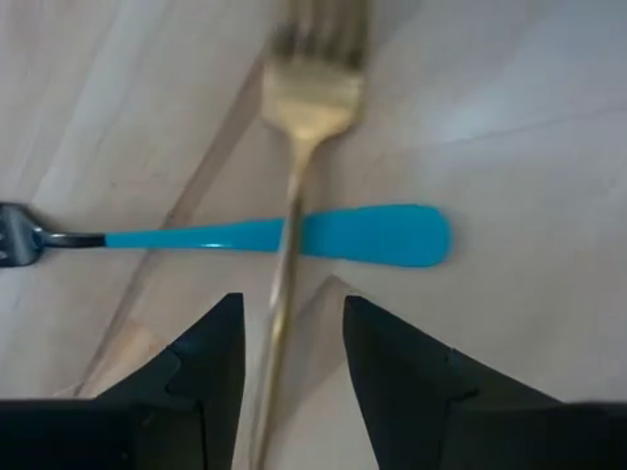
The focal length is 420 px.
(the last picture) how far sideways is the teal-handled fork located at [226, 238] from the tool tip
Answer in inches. 0.8 to the left
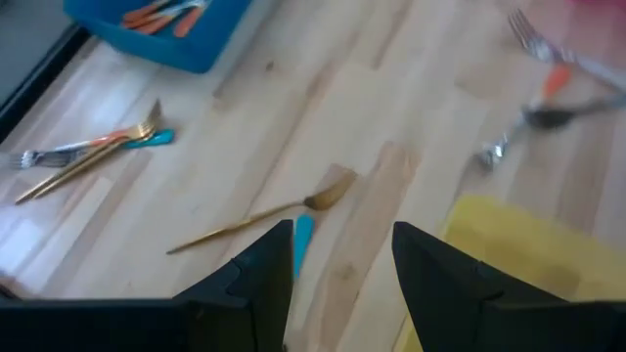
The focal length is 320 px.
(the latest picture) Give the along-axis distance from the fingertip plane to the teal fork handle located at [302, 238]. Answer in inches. 7.4
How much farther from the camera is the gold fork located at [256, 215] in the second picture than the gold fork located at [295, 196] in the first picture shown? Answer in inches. 8.6
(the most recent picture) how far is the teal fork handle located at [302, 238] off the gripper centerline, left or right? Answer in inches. 1.0 to the left
